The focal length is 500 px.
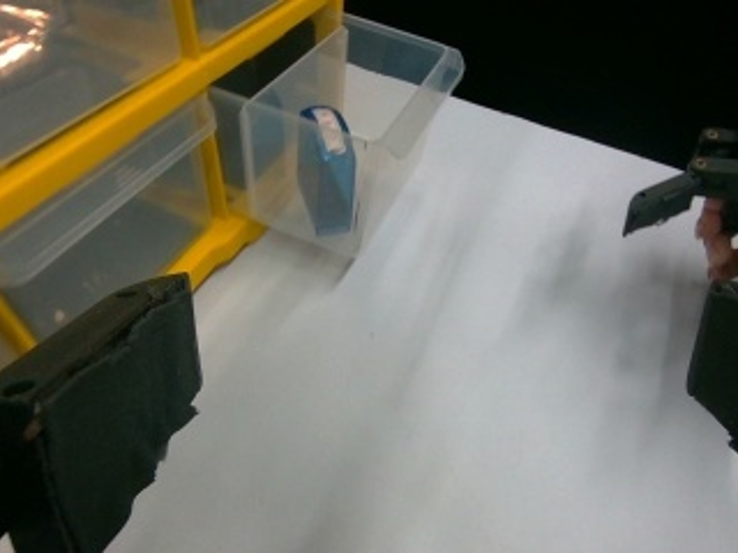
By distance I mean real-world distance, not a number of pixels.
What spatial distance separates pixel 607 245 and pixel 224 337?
0.263 metres

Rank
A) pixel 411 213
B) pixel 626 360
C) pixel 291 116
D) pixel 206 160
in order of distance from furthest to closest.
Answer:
pixel 411 213
pixel 626 360
pixel 206 160
pixel 291 116

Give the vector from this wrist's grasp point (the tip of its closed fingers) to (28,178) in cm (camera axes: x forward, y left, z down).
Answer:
(5.5, 12.6, -3.9)

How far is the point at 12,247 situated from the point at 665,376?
1.027 ft

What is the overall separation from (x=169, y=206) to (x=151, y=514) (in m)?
0.139

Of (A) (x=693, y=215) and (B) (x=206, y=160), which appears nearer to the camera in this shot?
(B) (x=206, y=160)

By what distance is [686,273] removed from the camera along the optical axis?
33.4 cm

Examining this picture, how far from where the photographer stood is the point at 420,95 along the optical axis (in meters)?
0.257

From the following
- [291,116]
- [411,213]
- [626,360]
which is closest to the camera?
[291,116]

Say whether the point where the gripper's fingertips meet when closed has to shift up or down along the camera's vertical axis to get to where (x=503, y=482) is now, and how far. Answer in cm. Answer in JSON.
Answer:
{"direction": "down", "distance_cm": 9.0}

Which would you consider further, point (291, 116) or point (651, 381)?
point (651, 381)

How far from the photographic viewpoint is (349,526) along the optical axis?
0.706ft

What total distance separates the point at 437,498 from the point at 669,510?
112 millimetres

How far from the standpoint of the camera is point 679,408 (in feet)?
0.867

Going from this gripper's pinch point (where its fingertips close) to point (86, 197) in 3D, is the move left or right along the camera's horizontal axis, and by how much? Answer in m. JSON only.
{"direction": "left", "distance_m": 0.119}

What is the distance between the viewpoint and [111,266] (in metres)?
0.228

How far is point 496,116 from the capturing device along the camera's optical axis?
44.3 cm

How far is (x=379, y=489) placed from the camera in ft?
0.742

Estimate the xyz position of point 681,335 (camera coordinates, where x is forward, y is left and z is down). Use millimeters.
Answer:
(298, -193, 36)

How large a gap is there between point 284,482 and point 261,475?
0.036ft

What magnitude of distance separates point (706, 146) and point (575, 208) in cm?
12.0

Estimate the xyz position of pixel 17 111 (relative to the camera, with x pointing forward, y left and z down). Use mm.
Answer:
(164, 111, -52)

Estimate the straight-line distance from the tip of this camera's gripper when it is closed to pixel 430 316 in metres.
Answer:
0.182

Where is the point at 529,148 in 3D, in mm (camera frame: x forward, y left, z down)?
(415, -135, -108)

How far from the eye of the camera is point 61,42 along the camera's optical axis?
0.557ft

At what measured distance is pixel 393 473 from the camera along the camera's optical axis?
231mm

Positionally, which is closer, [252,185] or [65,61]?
[65,61]
